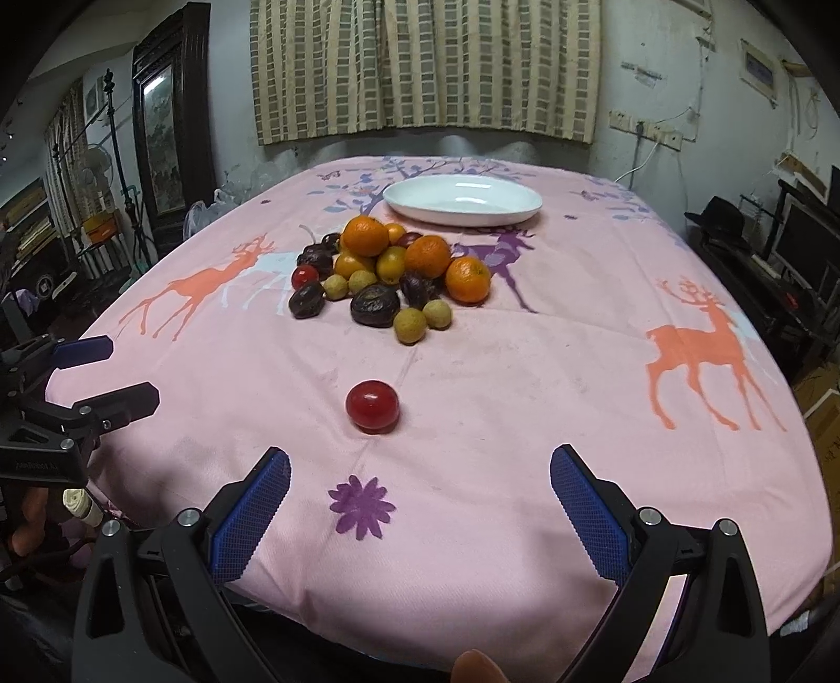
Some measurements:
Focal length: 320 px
If y grows downward from the top of the photo, does the yellow fruit seen at [392, 261] have a smaller y than the red fruit seen at [371, 404]?

Yes

If the red fruit seen at [371, 404] and the yellow fruit seen at [392, 261] were slid sideways until both sat on one line of sight from the camera, which would block the view of the other, the red fruit seen at [371, 404] or the yellow fruit seen at [392, 261]?

The red fruit

